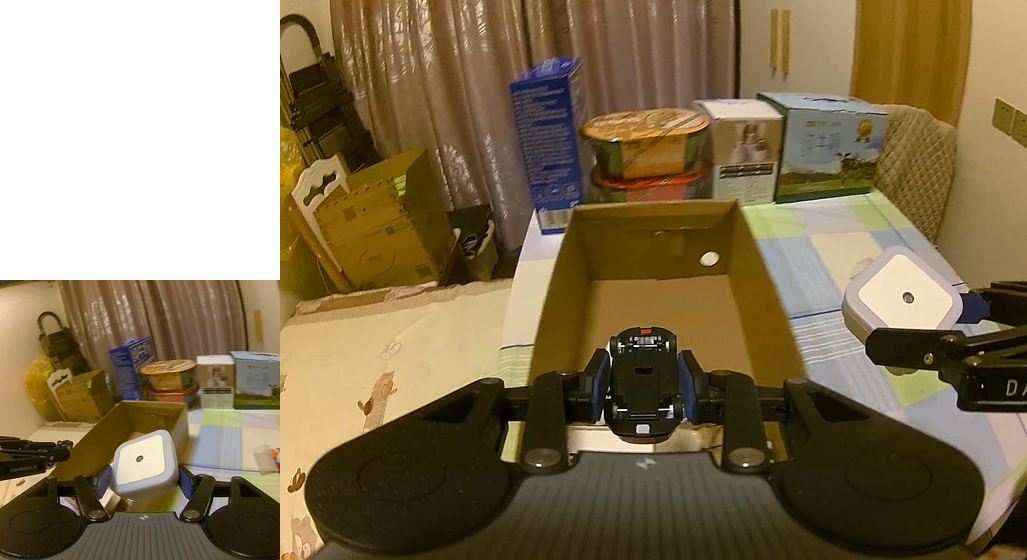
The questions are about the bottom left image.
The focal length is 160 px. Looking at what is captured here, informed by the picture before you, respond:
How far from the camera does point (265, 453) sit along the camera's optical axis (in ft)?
1.074

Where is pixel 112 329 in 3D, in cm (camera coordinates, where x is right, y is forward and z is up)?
(-29.7, 151.5, 97.2)

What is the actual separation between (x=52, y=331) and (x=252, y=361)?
201.3 centimetres

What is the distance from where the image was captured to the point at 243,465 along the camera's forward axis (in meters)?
0.346

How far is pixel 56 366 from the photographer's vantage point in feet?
5.004

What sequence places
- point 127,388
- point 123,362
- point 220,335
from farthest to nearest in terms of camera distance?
1. point 220,335
2. point 127,388
3. point 123,362

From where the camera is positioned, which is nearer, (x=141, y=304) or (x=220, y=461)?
(x=220, y=461)

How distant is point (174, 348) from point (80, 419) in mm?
1088

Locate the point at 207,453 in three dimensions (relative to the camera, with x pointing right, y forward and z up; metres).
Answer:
(0.189, 0.418, -0.092)

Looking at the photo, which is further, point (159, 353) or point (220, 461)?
point (159, 353)

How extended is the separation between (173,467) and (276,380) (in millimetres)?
576

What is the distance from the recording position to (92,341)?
1710 mm

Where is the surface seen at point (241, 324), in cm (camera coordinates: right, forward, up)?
(86.2, 100.2, 84.5)

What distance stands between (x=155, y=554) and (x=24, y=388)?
5.784ft

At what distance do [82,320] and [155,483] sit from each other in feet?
6.664

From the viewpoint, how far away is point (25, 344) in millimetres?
1231

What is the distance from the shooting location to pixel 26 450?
6.08 inches

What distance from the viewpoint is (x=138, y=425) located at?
0.546 m

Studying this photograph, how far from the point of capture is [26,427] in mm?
1367

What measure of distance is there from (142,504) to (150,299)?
1517 mm

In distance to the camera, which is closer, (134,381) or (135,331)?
(134,381)

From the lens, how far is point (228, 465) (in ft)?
1.182

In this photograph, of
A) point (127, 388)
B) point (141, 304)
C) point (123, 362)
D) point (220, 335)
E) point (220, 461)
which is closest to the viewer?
point (220, 461)
